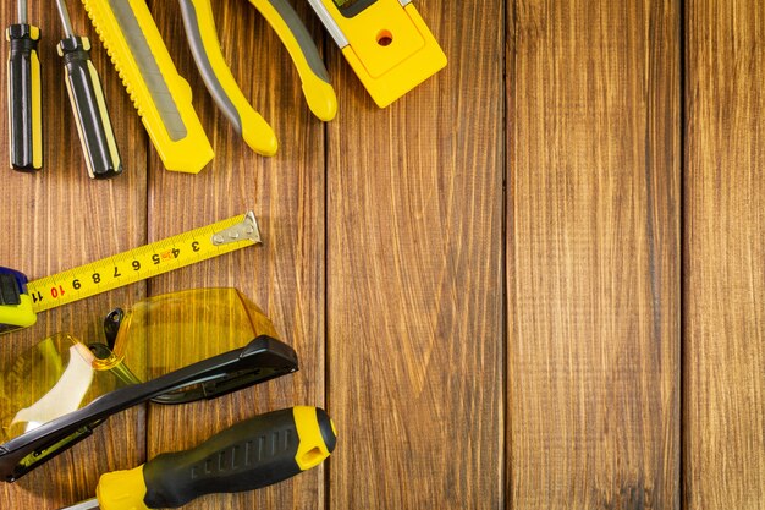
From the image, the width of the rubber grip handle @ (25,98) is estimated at 1.5 centimeters.
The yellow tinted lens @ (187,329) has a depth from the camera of 68.8 centimeters.
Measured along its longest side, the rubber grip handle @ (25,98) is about 6.9 centimeters.
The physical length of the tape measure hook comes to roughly 2.2 centimeters.
